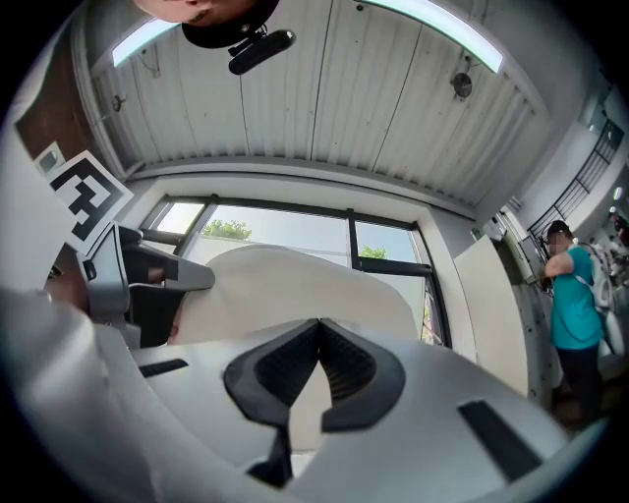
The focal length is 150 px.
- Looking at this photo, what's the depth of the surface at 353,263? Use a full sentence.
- From the viewpoint of this photo, the surface at 353,263 is 1.27 m away.
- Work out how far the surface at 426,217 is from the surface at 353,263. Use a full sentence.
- The actual distance between the surface at 426,217 and the surface at 353,263 is close to 1.15 m.
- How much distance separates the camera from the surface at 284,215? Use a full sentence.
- The range from the camera to the surface at 284,215 is 1.63 m.
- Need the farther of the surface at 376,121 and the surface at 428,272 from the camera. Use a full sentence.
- When the surface at 376,121 and the surface at 428,272 are compared by camera distance, the farther is the surface at 428,272.
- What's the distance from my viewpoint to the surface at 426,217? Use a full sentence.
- From the lens, the surface at 426,217 is about 1.54 m away.
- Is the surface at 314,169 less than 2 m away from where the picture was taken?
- yes
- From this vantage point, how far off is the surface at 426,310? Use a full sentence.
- The surface at 426,310 is at a depth of 1.22 m.
